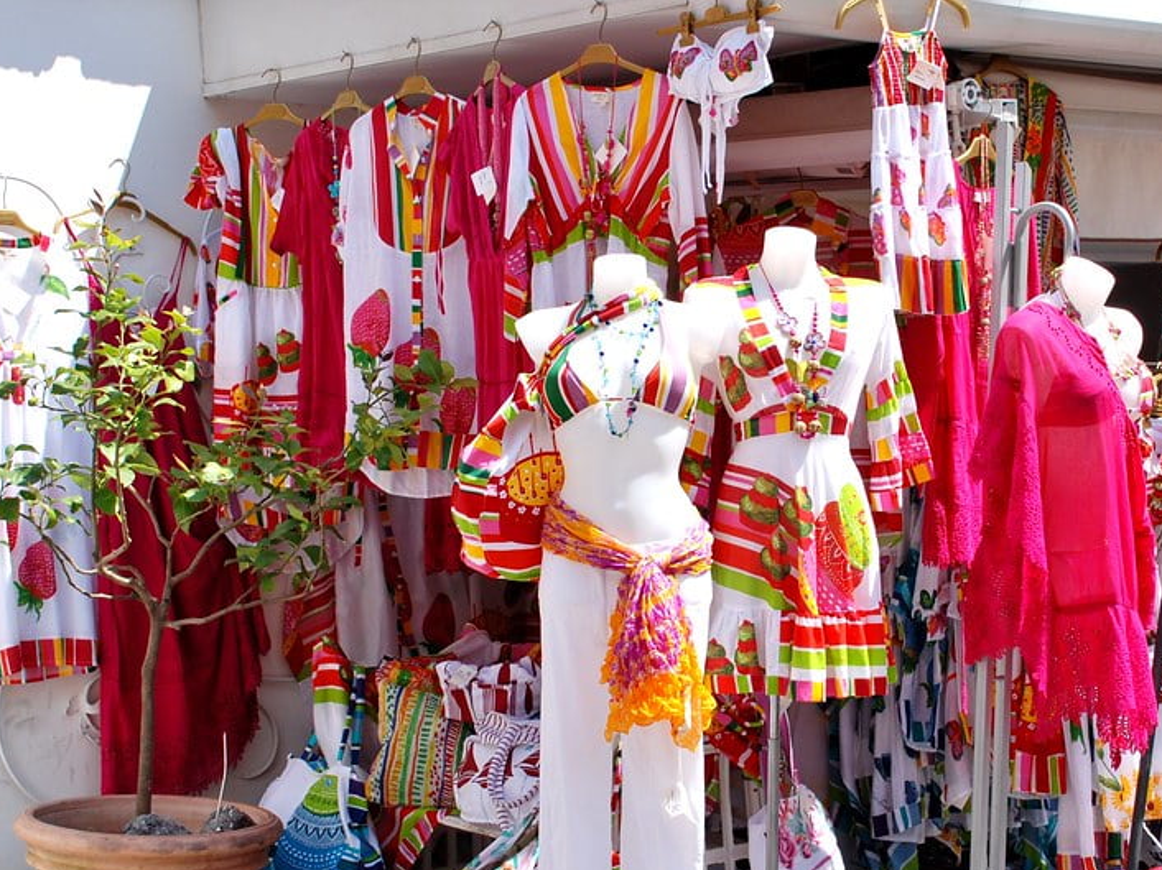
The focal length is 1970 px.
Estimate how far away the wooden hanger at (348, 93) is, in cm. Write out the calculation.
Opposite edges: (353, 54), (328, 121)
True span: about 21.3 cm
Span in pixels = sqrt((353 - 328)^2 + (121 - 54)^2) = 72 px
Distance = focal length * true span / span in pixels = 1970 * 21.3 / 72 = 582.8 cm
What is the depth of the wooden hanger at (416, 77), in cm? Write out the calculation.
Opposite edges: (414, 36), (414, 98)
True span: about 17.8 cm
Span in pixels = 98 - 36 = 62 px
Distance = focal length * true span / span in pixels = 1970 * 17.8 / 62 = 565.6 cm
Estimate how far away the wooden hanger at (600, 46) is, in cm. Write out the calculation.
Opposite edges: (555, 73), (646, 72)
True span: about 24.7 cm
Span in pixels = sqrt((646 - 555)^2 + (73 - 72)^2) = 91 px
Distance = focal length * true span / span in pixels = 1970 * 24.7 / 91 = 534.7 cm
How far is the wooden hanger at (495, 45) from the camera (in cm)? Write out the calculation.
Opposite edges: (494, 20), (492, 81)
True span: about 17.2 cm
Span in pixels = sqrt((494 - 492)^2 + (81 - 20)^2) = 61 px
Distance = focal length * true span / span in pixels = 1970 * 17.2 / 61 = 555.5 cm
